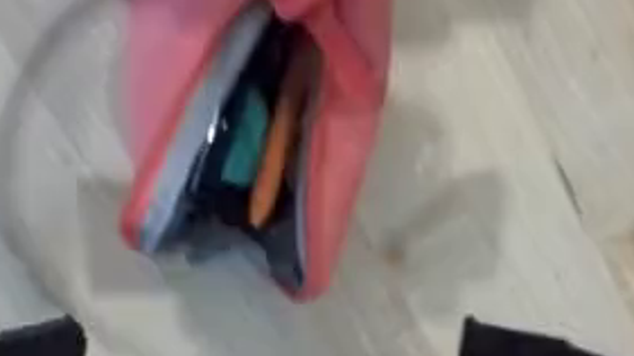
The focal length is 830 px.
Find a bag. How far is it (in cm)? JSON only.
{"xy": [260, 28], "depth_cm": 26.7}
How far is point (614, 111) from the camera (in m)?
0.370
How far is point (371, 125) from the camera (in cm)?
29.1
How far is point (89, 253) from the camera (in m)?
0.381
